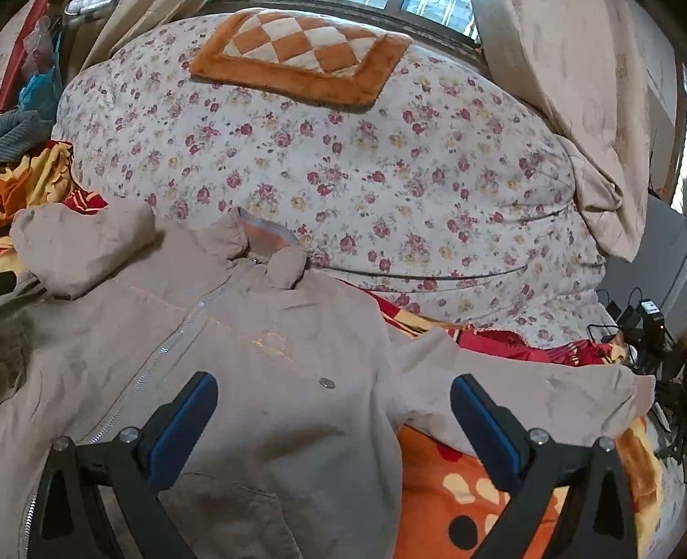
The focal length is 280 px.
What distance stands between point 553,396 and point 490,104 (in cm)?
54.6

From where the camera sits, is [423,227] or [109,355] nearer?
[109,355]

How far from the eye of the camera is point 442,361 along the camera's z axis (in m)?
0.335

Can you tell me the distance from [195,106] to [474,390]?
0.624 metres

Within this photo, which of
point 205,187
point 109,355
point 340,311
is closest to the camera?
point 109,355

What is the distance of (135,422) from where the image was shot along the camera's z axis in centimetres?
13.4

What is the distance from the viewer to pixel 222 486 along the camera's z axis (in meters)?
0.122

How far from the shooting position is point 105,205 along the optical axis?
406 mm

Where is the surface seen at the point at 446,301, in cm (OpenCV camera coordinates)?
(17.9, 3.7, 46.6)

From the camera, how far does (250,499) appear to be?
0.123 meters

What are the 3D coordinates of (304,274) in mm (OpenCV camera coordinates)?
(-56, -8, 406)

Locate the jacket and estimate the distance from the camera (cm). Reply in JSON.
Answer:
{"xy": [261, 370], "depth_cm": 22.8}

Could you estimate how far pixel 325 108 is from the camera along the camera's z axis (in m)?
0.451

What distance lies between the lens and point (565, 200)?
0.491 metres

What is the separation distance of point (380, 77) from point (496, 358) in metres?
0.517

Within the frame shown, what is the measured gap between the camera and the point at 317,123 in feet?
1.506

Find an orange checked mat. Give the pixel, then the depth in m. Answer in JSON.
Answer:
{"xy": [298, 58], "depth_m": 0.414}

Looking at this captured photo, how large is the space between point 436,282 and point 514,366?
19.1 cm
